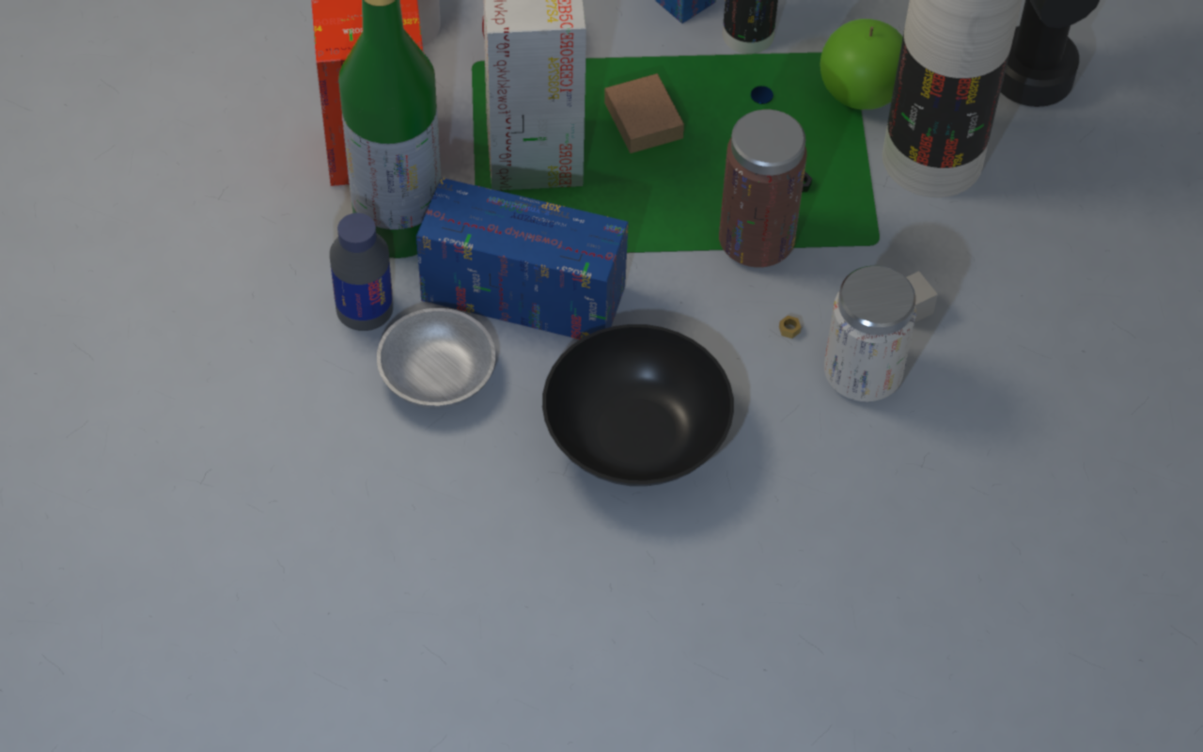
| measured distance the coin @ 761,95 to the box @ 535,92 (cm) | 26 |
| depth of the bottle @ 361,274 (cm) | 194 |
| viewer distance to the jar @ 762,188 (cm) | 196 |
| dist the jar @ 762,188 to the bottle @ 361,274 (cm) | 33 |
| the box @ 535,92 depth value (cm) | 199 |
